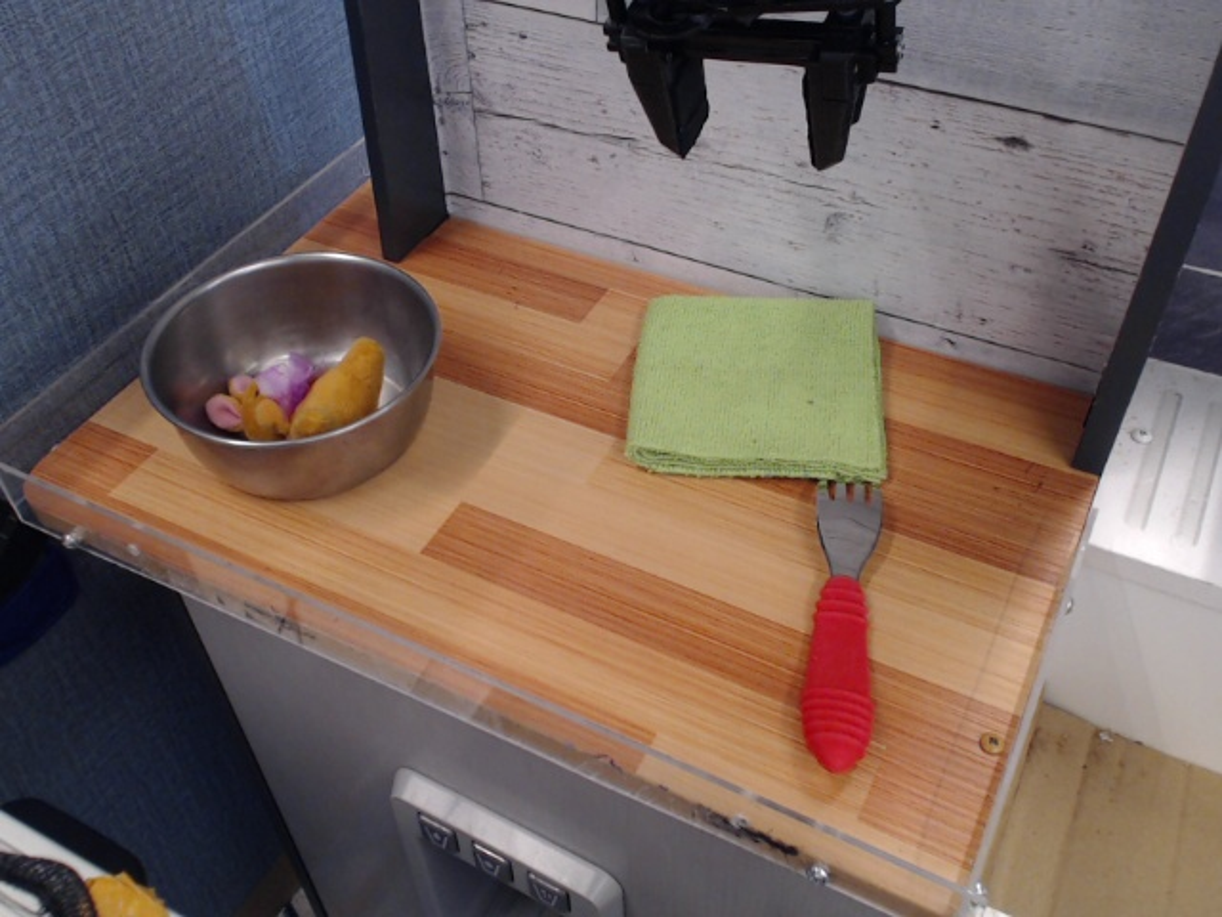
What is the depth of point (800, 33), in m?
0.376
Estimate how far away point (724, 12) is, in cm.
36.3
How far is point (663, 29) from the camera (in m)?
0.393
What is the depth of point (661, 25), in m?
0.395
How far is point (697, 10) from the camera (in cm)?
36.9
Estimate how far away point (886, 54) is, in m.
0.365
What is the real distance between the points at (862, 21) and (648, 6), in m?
0.072
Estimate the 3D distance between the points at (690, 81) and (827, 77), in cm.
6.5
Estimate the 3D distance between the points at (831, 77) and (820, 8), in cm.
2.2
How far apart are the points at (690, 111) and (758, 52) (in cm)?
4.5
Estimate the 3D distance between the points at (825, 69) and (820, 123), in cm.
2.3
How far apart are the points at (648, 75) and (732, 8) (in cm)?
4.4
